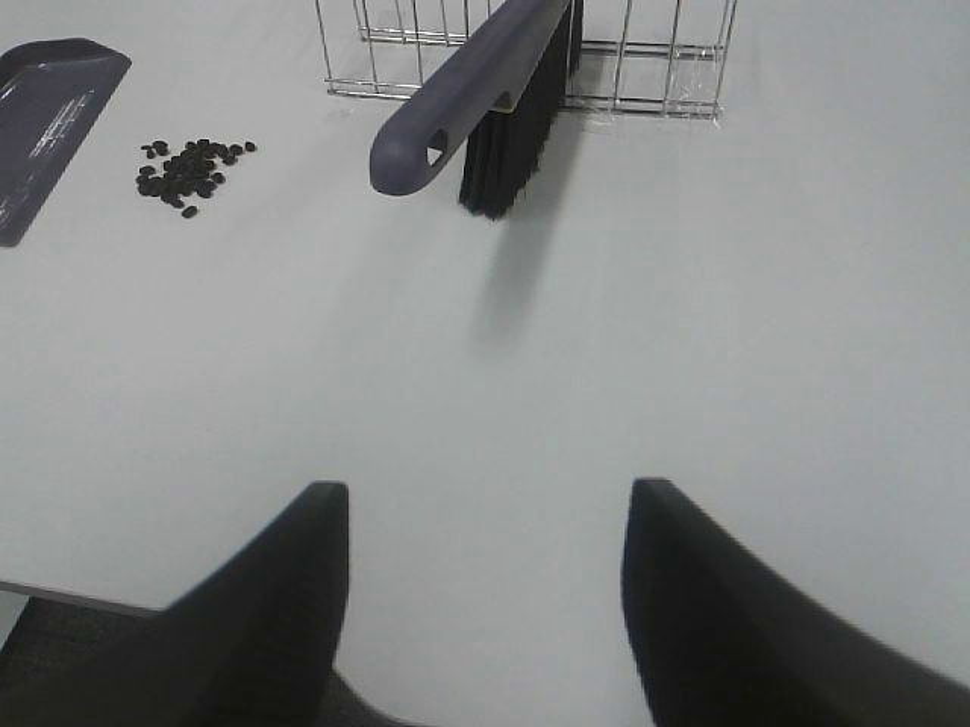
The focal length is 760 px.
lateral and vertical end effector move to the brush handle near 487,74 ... Right: 0 in and up: 2 in
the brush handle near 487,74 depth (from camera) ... 15 in
